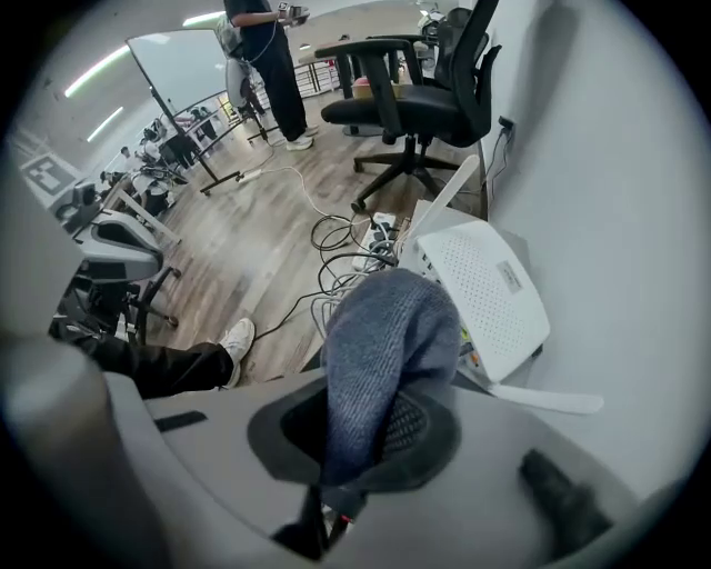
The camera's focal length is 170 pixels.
Q: Is the separation between the cloth @ x=383, y=340 and the camera under 10 cm? (Y/N)
A: Y
Q: Please tell me whether point x=252, y=283 or point x=431, y=253 is farther from the camera.
A: point x=252, y=283
Q: is point x=468, y=237 behind point x=309, y=153 depth-wise
(Y/N)
A: N
Q: From the viewpoint of this shot, is point x=452, y=240 under 9 cm away? (Y/N)
A: N
Q: Determine the distance from point x=477, y=232 to the cloth @ x=383, y=340. Roughly is fine.
A: 21 cm
Q: Point x=356, y=378 is how far from the camera? Roughly is fine.
A: 5 cm
